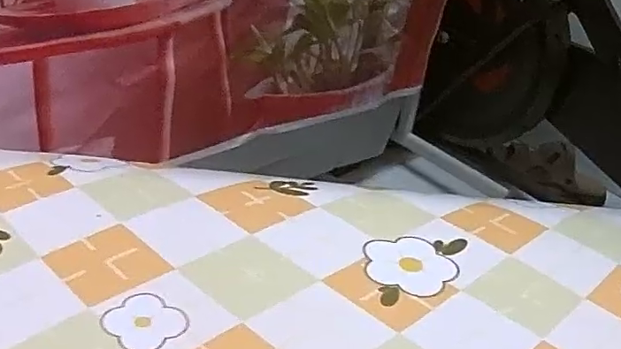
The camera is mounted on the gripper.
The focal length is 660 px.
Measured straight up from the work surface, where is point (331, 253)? 0.0 centimetres
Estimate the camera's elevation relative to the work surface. 22.8 centimetres
